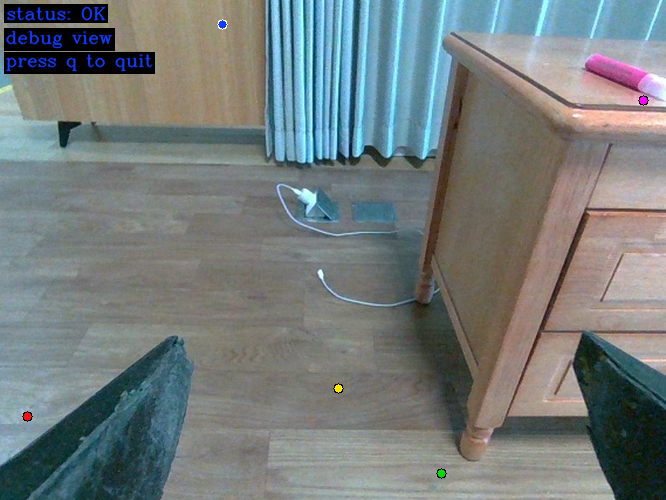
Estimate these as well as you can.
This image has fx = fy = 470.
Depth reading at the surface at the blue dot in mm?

1416 mm

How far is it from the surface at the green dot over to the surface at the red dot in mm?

640 mm

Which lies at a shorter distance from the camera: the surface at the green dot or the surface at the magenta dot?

the surface at the magenta dot

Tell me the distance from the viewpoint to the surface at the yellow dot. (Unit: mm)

789 mm

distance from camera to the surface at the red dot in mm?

717 mm

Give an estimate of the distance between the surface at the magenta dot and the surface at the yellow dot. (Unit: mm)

591 mm

